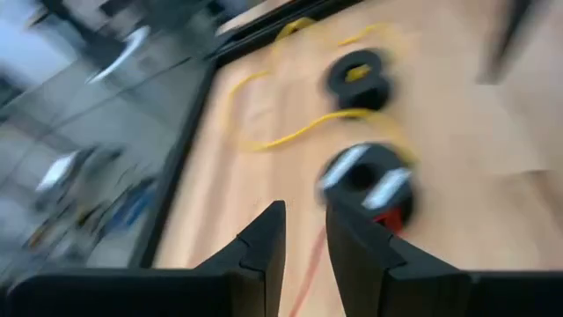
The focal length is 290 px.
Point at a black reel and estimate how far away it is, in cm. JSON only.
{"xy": [362, 92], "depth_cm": 26.6}
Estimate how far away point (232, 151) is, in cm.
36.6
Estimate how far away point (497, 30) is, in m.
0.27
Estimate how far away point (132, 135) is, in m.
2.40
